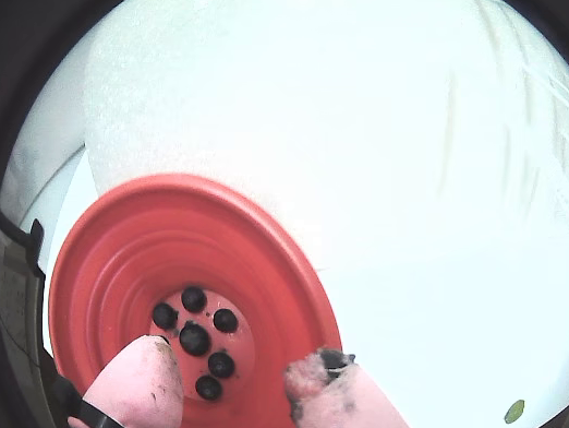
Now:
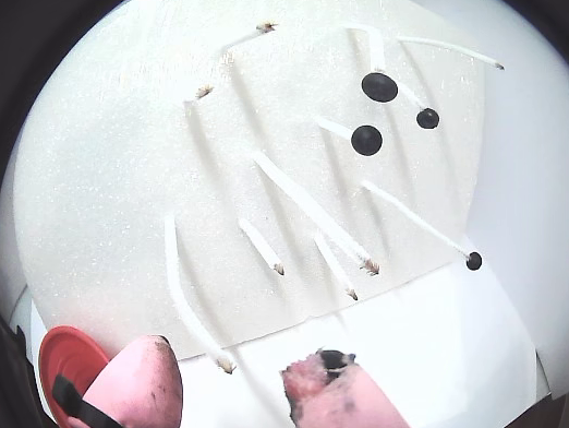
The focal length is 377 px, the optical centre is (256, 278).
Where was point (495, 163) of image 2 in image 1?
out of view
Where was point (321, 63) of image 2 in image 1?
out of view
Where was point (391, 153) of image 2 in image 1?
out of view
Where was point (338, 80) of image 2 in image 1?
out of view
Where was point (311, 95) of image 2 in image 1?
out of view
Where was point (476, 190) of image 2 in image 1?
out of view
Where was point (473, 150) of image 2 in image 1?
out of view
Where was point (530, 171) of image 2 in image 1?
out of view
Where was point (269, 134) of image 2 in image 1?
out of view
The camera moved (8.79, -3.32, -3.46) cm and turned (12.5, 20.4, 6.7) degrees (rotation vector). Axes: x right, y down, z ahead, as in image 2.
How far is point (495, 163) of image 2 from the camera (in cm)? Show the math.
Same point in image 1: out of view, so can't triangulate
Depth ≈ 13.8 cm
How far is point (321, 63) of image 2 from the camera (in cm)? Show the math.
Same point in image 1: out of view, so can't triangulate
Depth ≈ 13.8 cm
